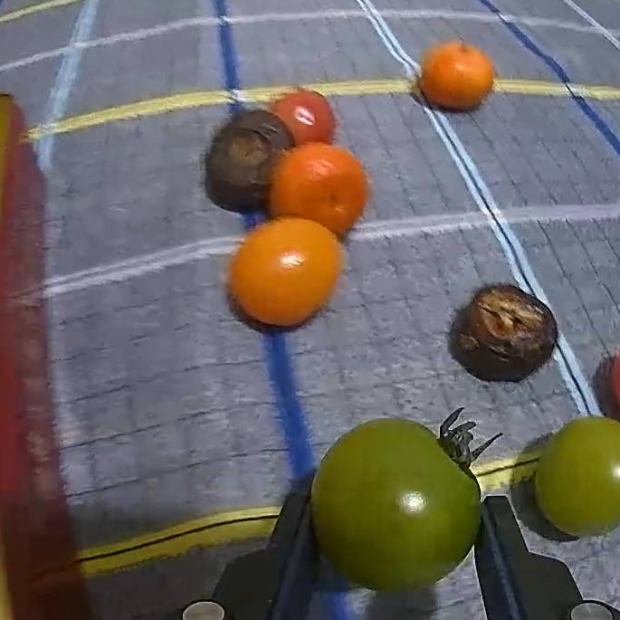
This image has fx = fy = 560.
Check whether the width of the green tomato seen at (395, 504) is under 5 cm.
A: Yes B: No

A

